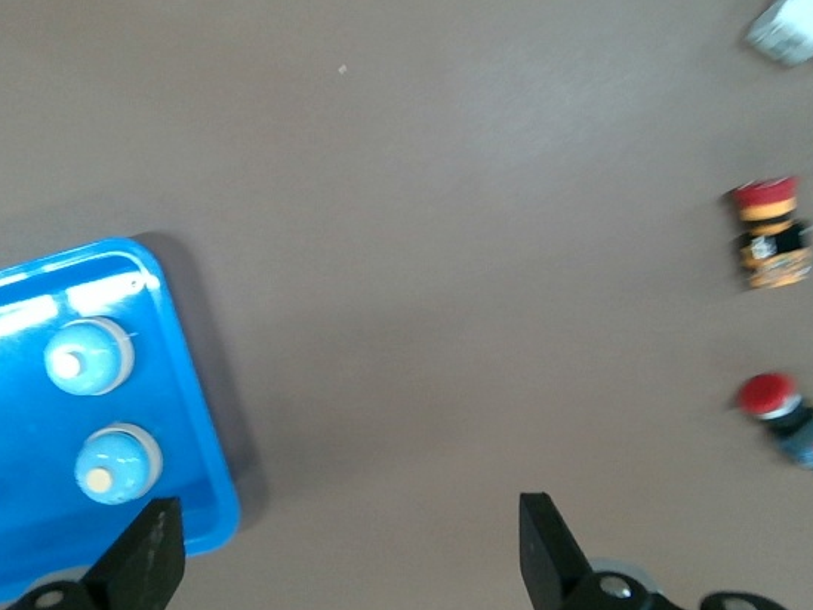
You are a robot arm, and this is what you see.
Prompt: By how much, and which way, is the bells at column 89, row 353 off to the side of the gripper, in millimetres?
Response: 218 to the left

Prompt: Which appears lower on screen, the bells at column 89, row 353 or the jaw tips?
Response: the jaw tips

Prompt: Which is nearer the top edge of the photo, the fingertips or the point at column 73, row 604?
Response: the fingertips

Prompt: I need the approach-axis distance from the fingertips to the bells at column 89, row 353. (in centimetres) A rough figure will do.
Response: 28

